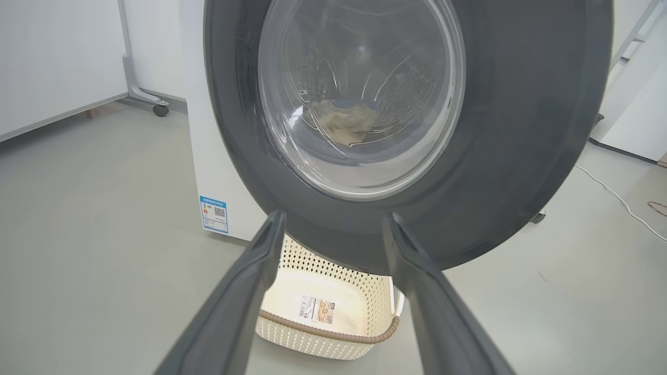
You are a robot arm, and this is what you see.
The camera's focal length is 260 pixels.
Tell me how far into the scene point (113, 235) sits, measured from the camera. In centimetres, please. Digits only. 62.4
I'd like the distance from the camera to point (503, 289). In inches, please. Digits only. 29.0
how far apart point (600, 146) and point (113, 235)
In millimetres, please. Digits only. 4085
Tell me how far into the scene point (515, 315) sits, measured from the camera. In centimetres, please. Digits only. 67.2
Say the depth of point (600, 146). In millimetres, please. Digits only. 2648
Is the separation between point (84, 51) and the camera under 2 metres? yes
